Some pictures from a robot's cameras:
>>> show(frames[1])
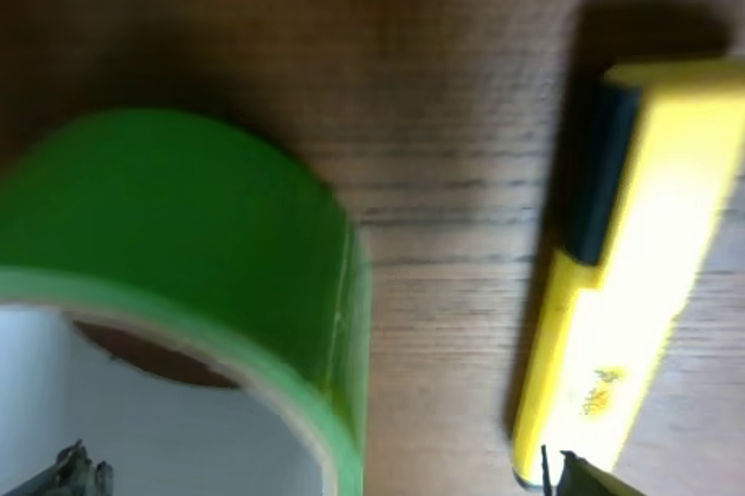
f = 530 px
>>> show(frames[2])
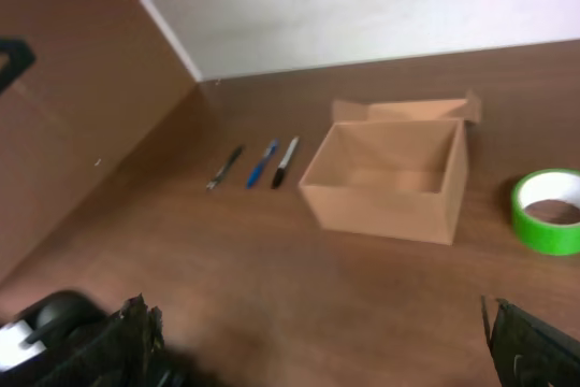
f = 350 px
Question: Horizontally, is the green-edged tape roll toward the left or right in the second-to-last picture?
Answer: Left.

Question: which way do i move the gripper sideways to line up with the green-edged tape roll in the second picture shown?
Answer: Right.

